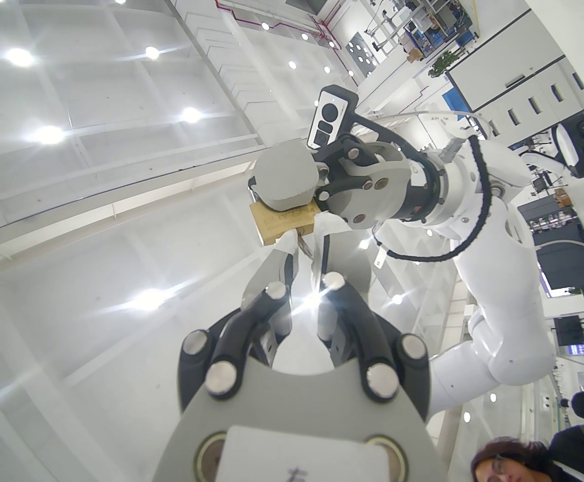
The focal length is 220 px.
I want to know how far the padlock near (282, 221) is from the camera.
[A] 0.2 feet
[B] 0.5 feet
Answer: B
Does the camera see pixel (80, 327) from a shorter distance than pixel (243, 157)?
[A] Yes
[B] No
Answer: A
Find out if pixel (282, 96) is farther than 6 feet from the camera
[A] No
[B] Yes
Answer: B
Please compute the straight-line distance between the padlock near (282, 221) and pixel (129, 204).
[A] 20.4 feet
[B] 39.0 feet
[C] 10.7 feet
[D] 74.5 feet
Answer: C
For this image, determine the depth of pixel (157, 431).
[A] 25.5 feet
[B] 48.3 feet
[C] 7.1 feet
[D] 13.4 feet
Answer: C
From where this photo was taken, how far away is pixel (482, 435)?
[A] 19.2 feet
[B] 6.1 feet
[C] 10.9 feet
[D] 33.9 feet
Answer: C
Is pixel (285, 118) out past 21 feet from the camera?
[A] No
[B] Yes
Answer: A
camera to pixel (129, 204) distance pls
[A] 4.0 feet
[B] 8.7 feet
Answer: B
